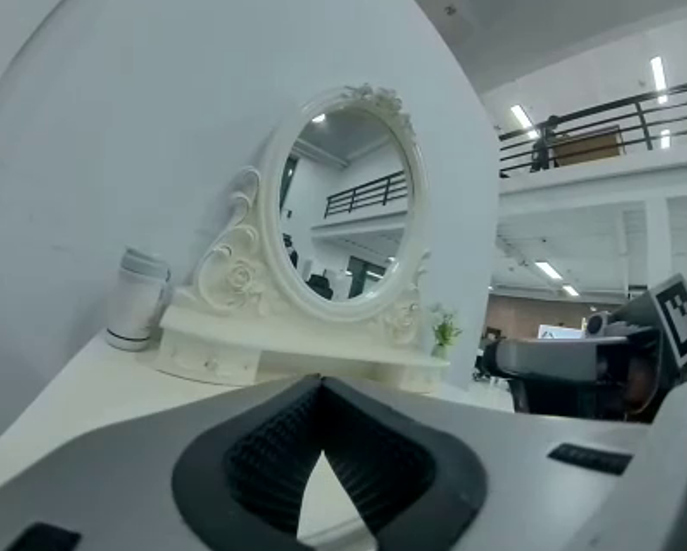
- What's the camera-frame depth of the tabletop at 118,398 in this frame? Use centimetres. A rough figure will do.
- Maybe 26 centimetres.
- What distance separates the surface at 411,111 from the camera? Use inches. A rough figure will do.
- Its depth is about 33 inches.
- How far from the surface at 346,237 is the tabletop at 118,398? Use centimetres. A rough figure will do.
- It's about 63 centimetres.
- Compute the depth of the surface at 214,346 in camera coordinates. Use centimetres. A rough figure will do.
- It's 40 centimetres away.
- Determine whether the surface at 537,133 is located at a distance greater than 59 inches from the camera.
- yes
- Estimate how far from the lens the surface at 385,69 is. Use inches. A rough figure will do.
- 30 inches from the camera.
